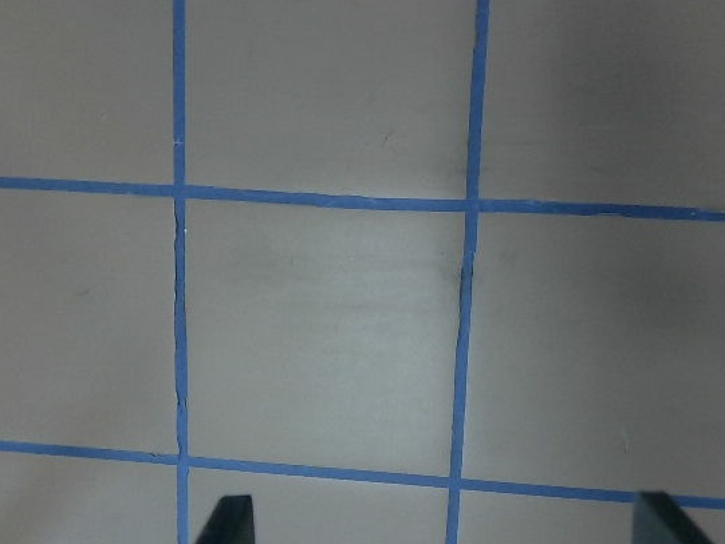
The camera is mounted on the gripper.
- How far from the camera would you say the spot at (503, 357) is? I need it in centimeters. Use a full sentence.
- The spot at (503, 357) appears at a camera distance of 50.7 centimeters.
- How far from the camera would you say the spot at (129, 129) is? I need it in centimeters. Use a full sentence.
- The spot at (129, 129) appears at a camera distance of 52.2 centimeters.
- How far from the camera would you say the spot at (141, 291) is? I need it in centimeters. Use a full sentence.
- The spot at (141, 291) appears at a camera distance of 54.0 centimeters.
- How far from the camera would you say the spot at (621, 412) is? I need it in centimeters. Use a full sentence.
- The spot at (621, 412) appears at a camera distance of 50.0 centimeters.
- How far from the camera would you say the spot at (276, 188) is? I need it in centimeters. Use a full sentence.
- The spot at (276, 188) appears at a camera distance of 51.2 centimeters.
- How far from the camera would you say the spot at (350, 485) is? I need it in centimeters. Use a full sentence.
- The spot at (350, 485) appears at a camera distance of 54.0 centimeters.
